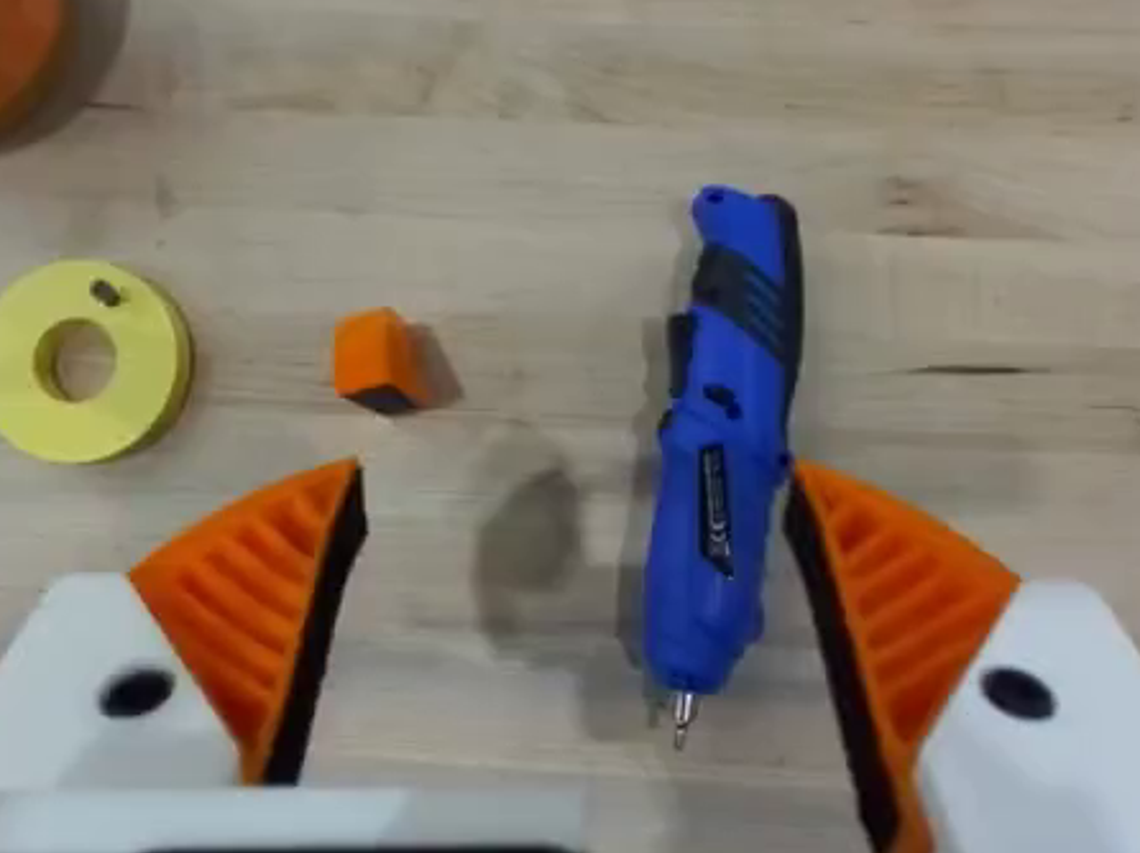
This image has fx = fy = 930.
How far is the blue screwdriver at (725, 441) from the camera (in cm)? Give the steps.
Actual size: about 20.7 cm
Edge pixels: (702, 695), (748, 194)
Size in the image = sqrt((748 - 702)^2 + (695 - 194)^2) = 503 px
Distance from the camera = focal length * actual size / size in the image = 930 * 20.7 / 503 = 38.3 cm
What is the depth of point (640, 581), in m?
0.414
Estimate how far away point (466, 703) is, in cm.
41.1
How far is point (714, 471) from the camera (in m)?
0.371
